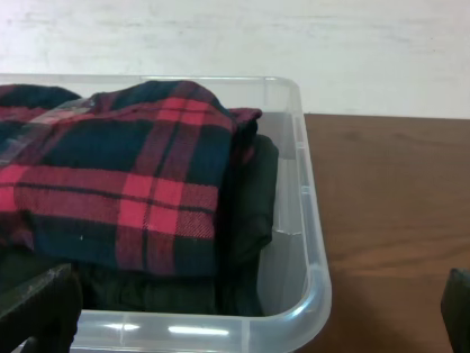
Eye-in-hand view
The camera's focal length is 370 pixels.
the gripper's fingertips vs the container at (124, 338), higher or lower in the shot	higher
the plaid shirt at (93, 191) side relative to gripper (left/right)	left
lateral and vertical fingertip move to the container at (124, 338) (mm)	left: 49; down: 39
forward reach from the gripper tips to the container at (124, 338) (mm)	18
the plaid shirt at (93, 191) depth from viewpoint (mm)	179
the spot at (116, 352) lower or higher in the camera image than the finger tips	lower
